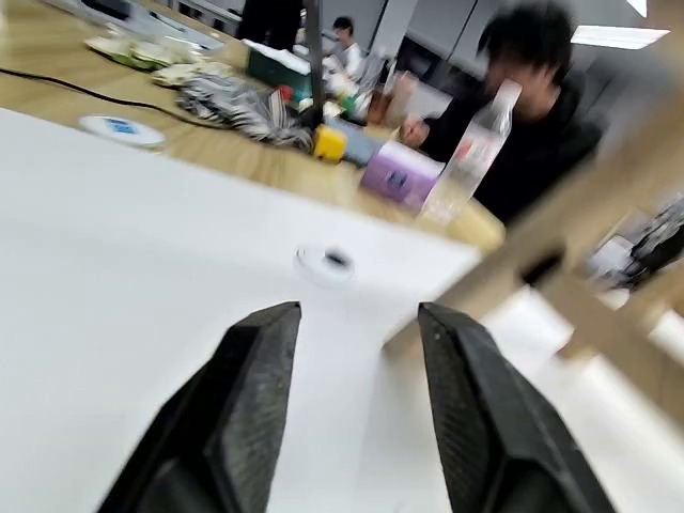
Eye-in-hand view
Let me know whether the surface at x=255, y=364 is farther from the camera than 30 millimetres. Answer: yes
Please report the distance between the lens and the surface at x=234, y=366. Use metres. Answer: around 0.064 metres
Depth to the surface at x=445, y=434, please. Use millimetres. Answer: around 73 millimetres
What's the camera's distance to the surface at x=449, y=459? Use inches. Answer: around 2.7 inches
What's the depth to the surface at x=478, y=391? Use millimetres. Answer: around 60 millimetres
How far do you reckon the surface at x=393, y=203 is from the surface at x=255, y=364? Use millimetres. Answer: around 558 millimetres
